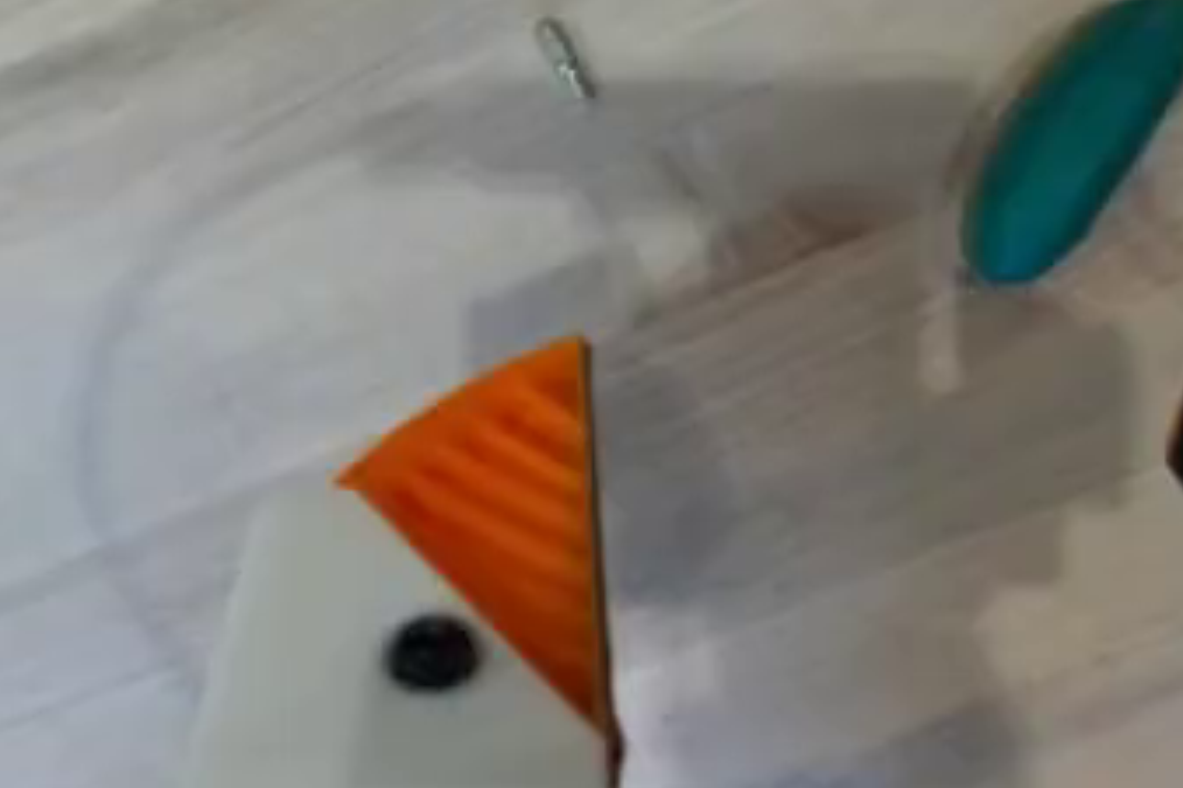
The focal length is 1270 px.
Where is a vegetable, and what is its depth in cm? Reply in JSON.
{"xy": [1079, 131], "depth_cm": 32.9}
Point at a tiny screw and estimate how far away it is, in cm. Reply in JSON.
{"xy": [561, 57], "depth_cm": 36.1}
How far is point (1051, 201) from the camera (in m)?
0.332
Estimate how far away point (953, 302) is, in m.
0.363
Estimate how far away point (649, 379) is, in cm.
36.8
